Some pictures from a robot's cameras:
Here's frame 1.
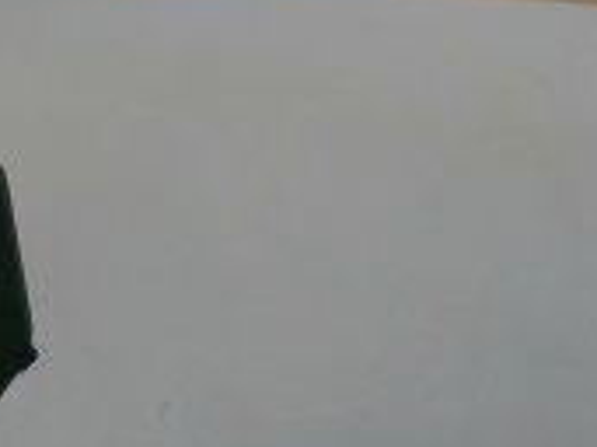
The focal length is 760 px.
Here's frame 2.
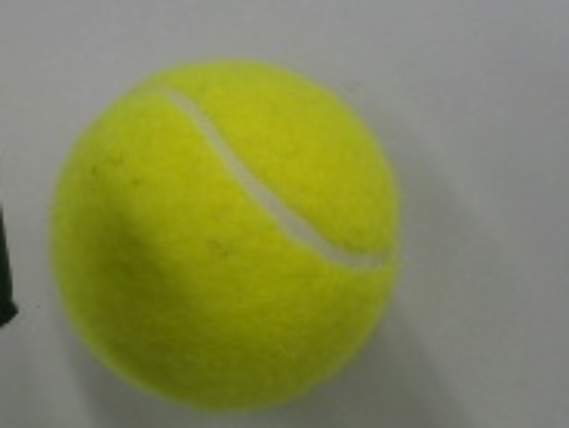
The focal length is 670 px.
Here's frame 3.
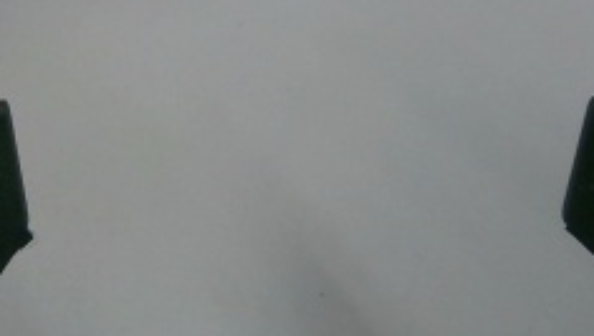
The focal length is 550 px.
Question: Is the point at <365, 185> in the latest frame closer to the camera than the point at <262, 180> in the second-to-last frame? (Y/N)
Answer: N

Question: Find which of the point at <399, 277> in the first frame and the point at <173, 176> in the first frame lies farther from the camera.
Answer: The point at <173, 176> in the first frame

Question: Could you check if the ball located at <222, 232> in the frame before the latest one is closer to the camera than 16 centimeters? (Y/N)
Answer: Y

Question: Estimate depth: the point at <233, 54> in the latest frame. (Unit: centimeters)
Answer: 24.8 centimeters

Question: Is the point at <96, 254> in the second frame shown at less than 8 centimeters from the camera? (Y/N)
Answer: N

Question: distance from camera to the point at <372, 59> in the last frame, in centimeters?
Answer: 24.1 centimeters

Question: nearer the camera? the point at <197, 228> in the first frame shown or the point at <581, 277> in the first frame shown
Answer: The point at <581, 277> in the first frame shown

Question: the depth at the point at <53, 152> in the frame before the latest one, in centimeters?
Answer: 18.0 centimeters

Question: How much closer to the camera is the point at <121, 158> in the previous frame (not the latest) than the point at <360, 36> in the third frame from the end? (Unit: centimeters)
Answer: 29.4 centimeters

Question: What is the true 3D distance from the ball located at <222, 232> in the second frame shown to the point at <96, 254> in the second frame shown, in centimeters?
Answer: 2.1 centimeters

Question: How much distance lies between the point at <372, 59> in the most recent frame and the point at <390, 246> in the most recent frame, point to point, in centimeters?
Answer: 9.1 centimeters

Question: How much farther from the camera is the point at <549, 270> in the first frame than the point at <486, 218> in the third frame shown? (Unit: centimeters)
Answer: 3.6 centimeters

